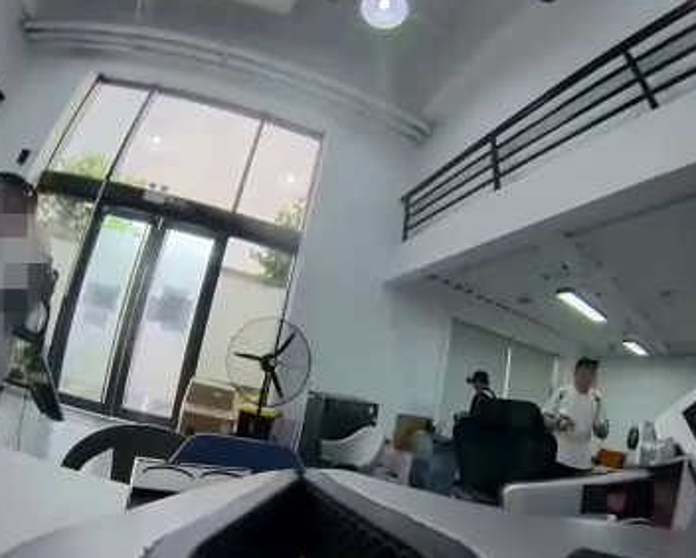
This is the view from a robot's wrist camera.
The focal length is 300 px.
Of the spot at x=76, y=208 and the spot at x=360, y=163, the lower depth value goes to the spot at x=76, y=208.
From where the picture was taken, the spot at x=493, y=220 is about 2.51 m away.
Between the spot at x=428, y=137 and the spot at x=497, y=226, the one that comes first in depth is the spot at x=497, y=226.
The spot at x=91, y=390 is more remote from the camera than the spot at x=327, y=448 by 0.77 m.
